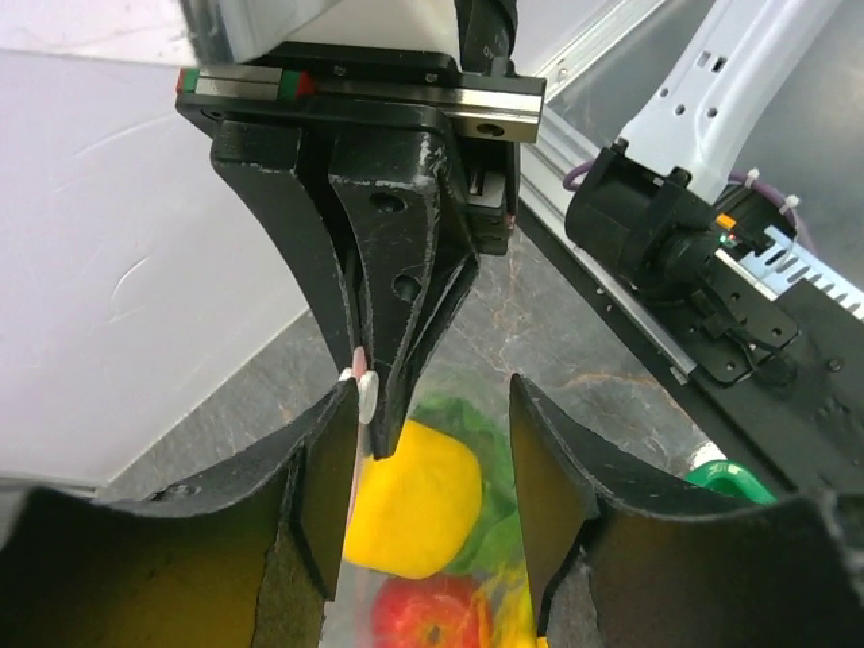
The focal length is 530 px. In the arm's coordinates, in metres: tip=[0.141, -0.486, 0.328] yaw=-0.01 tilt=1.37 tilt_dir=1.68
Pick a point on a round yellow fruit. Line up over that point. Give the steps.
Round yellow fruit: at (412, 497)
Spot straight below the gripper: (652, 508)
Gap right in the image ≈ -0.060 m
Gap up in the image ≈ -0.015 m, after correcting for the viewing angle (in raw pixels, the point is above the landing spot)
Image right, in the arm's axes = (cos(yaw), sin(yaw)) = (cos(-0.01), sin(-0.01)) = (1.000, -0.010)
Image up, in the arm's axes = (-sin(yaw), cos(yaw)) = (0.010, 1.000)
Move = gap right × image right + gap up × image up = -0.060 × (1.000, -0.010) + (-0.015) × (0.010, 1.000) = (-0.060, -0.014) m
Goal = tip + move = (0.141, -0.486) + (-0.060, -0.014) = (0.081, -0.500) m
Length of the move = √((-0.060)² + (-0.014)²) = 0.062 m
Already lined up (within 0.02 m)? 0.062 ≥ 0.02, so no
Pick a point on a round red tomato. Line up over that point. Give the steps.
Round red tomato: at (425, 618)
Spot straight below the gripper: (652, 508)
Gap right in the image ≈ -0.113 m
Gap up in the image ≈ -0.068 m
Image right, in the arm's axes = (cos(yaw), sin(yaw)) = (cos(-0.01), sin(-0.01)) = (1.000, -0.010)
Image up, in the arm's axes = (-sin(yaw), cos(yaw)) = (0.010, 1.000)
Move = gap right × image right + gap up × image up = -0.113 × (1.000, -0.010) + (-0.068) × (0.010, 1.000) = (-0.114, -0.067) m
Goal = tip + move = (0.141, -0.486) + (-0.114, -0.067) = (0.027, -0.553) m
Length of the move = √((-0.114)² + (-0.067)²) = 0.132 m
Already lined up (within 0.02 m)? 0.132 ≥ 0.02, so no
